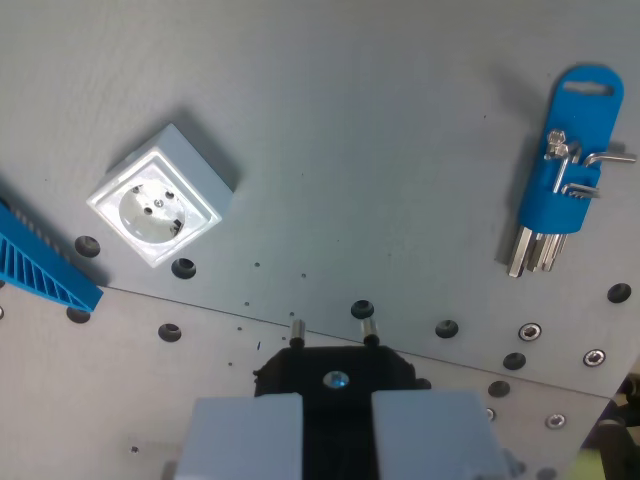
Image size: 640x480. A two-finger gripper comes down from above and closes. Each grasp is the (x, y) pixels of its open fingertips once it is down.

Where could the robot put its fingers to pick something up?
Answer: [[96, 163], [222, 224]]

